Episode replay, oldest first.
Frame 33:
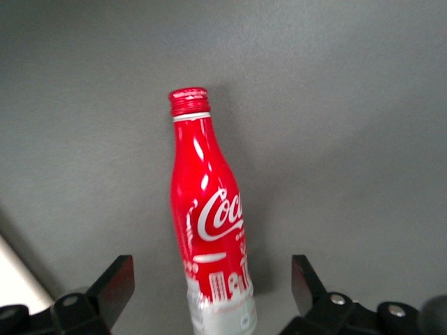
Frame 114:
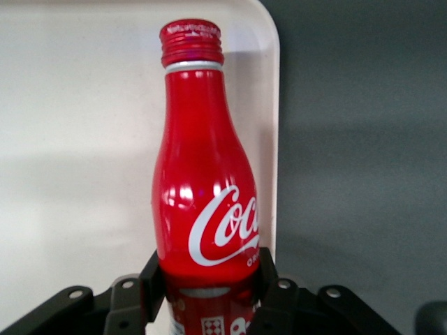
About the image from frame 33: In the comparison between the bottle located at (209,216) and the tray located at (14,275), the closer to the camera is the bottle.
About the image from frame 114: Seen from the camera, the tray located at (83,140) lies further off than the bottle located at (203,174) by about 61mm.
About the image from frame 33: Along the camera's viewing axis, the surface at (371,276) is 241mm out.
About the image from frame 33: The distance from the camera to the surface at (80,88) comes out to 214mm.
